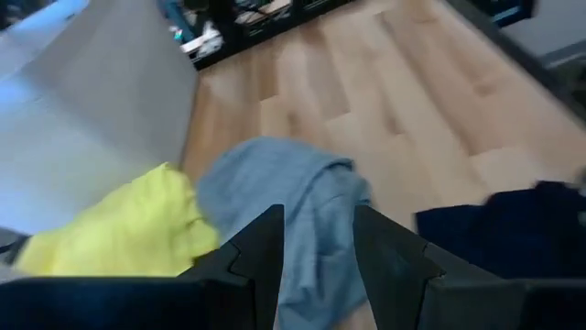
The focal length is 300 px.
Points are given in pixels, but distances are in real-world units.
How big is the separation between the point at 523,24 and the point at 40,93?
83.8 centimetres

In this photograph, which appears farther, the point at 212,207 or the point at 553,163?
the point at 212,207

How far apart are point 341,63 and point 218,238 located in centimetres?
31.7

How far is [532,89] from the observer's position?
0.299 meters

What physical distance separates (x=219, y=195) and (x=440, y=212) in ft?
0.728

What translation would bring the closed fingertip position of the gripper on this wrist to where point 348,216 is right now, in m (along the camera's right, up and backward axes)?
(0.035, -0.022, -0.144)

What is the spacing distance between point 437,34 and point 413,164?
23.0 centimetres

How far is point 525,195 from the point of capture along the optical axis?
23.9 cm

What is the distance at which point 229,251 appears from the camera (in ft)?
0.225

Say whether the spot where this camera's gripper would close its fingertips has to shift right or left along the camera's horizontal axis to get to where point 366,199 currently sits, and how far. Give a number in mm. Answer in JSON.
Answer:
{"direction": "right", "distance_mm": 54}

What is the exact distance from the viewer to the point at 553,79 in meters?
0.292

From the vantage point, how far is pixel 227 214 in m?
0.312

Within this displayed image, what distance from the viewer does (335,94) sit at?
16.48 inches

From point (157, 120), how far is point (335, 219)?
12.33 inches

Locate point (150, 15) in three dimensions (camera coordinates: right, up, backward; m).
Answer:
(-0.247, 0.261, -0.502)

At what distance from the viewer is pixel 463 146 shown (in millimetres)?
291

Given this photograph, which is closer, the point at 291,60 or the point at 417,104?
the point at 417,104

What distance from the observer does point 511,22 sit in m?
0.616

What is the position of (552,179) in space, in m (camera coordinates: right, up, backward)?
(0.212, -0.009, -0.241)

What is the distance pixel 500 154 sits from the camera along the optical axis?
0.271 m

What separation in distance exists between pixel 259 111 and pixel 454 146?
28.5 centimetres

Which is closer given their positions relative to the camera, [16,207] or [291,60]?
[16,207]

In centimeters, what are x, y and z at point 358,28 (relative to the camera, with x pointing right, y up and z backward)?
(10.8, 23.8, -50.5)

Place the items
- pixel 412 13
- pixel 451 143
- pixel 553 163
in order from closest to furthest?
pixel 553 163 → pixel 451 143 → pixel 412 13

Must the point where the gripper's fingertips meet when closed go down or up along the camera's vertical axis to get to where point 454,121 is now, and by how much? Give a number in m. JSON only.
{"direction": "up", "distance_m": 0.069}

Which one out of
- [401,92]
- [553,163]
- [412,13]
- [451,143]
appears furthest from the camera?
[412,13]

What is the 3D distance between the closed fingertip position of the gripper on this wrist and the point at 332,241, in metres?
0.146
